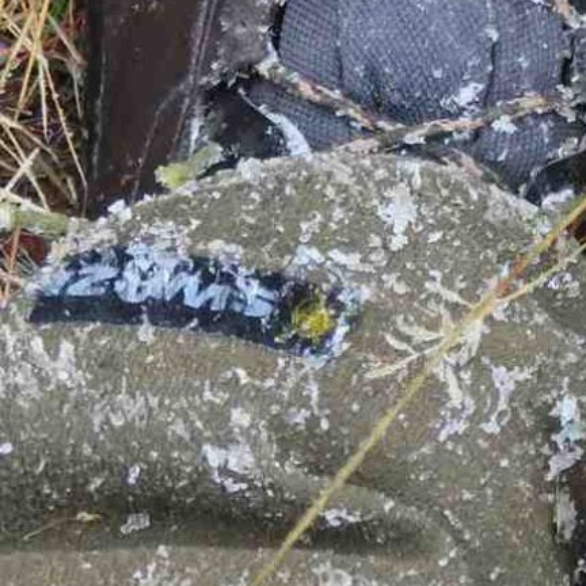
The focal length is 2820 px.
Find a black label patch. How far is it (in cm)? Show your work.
Position in the image: (191, 300)
Opposite edges: (40, 276), (352, 320)
Size in pixels = √((352 - 40)² + (320 - 276)²) = 315 px
Real size ≈ 5.3 cm
Depth = focal length · real size / size in pixels = 2820 · 5.3 / 315 = 47.4 cm
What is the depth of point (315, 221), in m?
0.491
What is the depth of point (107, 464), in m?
0.457
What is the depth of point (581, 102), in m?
0.557
